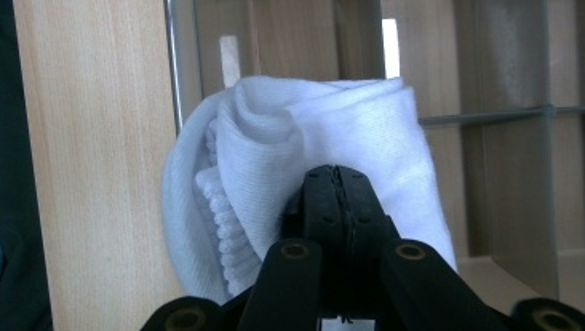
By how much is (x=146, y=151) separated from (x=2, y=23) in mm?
159

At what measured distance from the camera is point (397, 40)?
178 mm

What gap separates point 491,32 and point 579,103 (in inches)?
2.31

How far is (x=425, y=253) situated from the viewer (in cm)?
6.9

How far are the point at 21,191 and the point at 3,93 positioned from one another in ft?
0.21

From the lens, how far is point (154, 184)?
0.19 meters

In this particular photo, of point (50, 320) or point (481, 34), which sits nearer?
point (481, 34)

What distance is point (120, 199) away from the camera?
192mm

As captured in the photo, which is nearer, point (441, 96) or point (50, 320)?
point (441, 96)

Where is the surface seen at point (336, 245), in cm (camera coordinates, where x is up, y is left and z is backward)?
(-1.8, -1.0, -7.8)

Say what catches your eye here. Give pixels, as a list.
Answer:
- rolled white sock (317,141)

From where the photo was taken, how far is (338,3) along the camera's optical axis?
180 mm

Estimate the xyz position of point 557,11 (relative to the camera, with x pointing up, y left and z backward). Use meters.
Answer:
(0.078, -0.134, -0.172)

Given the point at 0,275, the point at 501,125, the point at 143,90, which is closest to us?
the point at 501,125

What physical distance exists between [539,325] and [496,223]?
0.14 m

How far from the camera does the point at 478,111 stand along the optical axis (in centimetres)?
17.6

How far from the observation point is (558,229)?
172 millimetres

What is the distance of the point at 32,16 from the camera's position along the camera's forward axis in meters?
0.19
